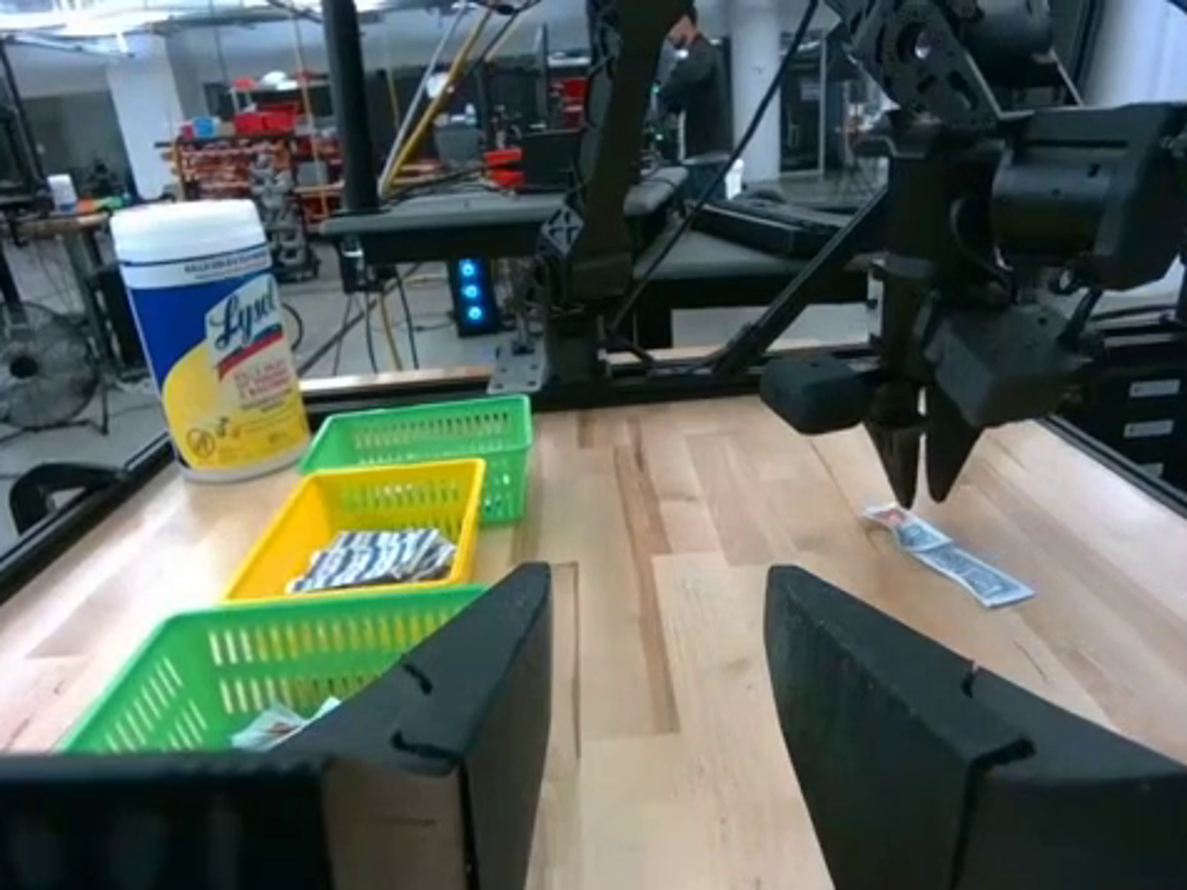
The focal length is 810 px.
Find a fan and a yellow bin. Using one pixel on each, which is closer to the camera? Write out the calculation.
Fan: pixel (23, 362), depth ≈ 335.2 cm
Yellow bin: pixel (400, 497), depth ≈ 56.3 cm
Comparison: 56.3 < 335.2
Closer to the camera: yellow bin
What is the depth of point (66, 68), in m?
3.910
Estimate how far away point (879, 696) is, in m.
0.072
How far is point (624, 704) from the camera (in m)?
0.401
